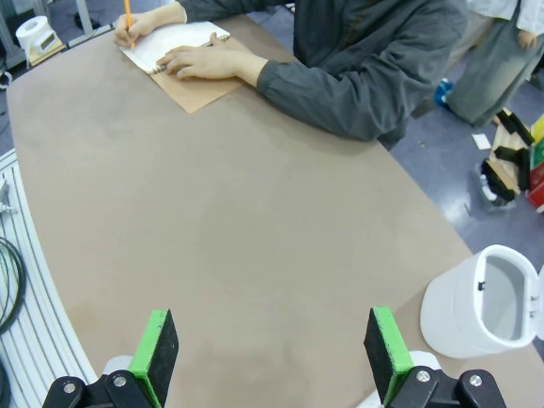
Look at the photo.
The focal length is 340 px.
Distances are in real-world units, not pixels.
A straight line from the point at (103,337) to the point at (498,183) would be one hundred ninety-three centimetres long.
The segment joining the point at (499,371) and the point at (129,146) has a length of seventy-three centimetres.
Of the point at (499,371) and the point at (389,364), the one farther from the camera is the point at (499,371).
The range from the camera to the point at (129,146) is fifty-four centimetres.
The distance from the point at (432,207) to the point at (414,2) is thirty-seven centimetres.
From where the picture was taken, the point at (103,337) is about forty centimetres away.
